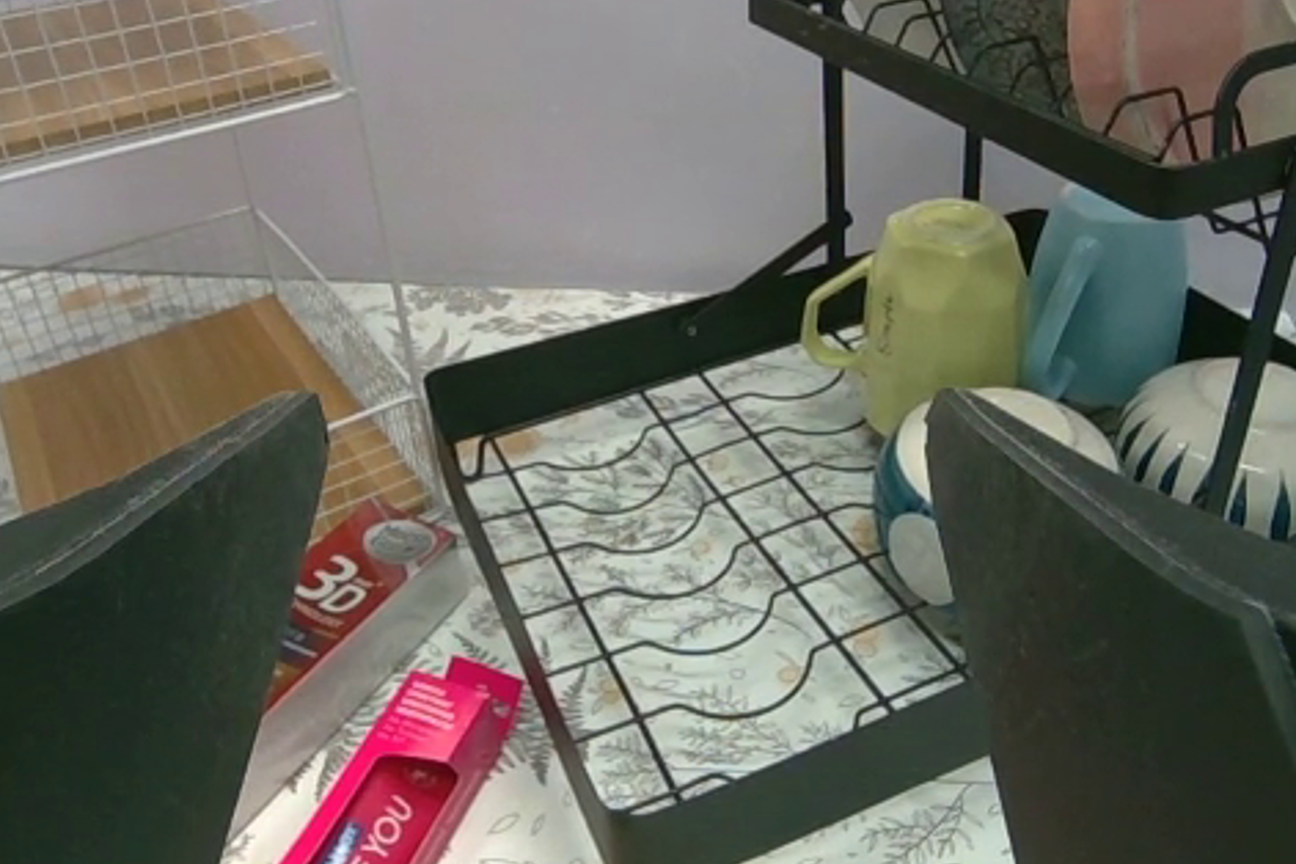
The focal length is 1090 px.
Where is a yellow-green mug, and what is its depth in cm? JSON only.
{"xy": [945, 315], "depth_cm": 51.9}
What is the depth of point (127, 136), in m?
0.423
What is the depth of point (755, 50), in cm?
69.7
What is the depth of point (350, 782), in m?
0.401
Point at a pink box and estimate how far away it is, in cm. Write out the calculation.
Position in the image: (370, 846)
Endpoints: (341, 777), (444, 846)
Apparent size = √((444 − 341)² + (846 − 777)²) = 124 px
Physical size ≈ 4.7 cm
Depth = focal length × physical size ÷ apparent size = 1090 × 4.7 ÷ 124 = 41.3 cm
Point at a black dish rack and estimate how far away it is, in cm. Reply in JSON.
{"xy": [755, 460], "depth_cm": 57.9}
